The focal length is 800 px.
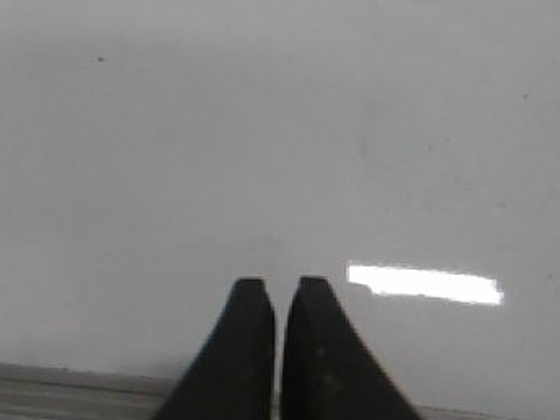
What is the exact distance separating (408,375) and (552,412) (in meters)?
0.026

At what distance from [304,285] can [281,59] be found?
0.165ft

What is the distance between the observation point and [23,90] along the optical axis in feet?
0.490

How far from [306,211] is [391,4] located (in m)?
0.042

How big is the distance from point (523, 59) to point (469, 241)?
35mm

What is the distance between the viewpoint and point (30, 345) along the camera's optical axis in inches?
5.97

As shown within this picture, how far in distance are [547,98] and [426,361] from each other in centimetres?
5.3

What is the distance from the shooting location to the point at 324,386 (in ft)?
0.285

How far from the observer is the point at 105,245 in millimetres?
150

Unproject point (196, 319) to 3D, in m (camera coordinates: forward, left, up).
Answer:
(0.150, 0.015, -0.020)

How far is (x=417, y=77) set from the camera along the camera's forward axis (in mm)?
146

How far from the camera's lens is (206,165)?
14.8 centimetres

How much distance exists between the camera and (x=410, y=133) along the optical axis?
0.479ft

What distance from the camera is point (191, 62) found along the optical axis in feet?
0.483

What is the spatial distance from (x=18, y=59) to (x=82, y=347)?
2.13 inches

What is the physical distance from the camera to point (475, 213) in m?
0.148

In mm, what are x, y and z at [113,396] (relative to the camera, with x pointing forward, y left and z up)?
(148, 29, -32)

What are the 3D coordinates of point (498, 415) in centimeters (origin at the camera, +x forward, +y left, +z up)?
(14.9, -3.9, -3.6)
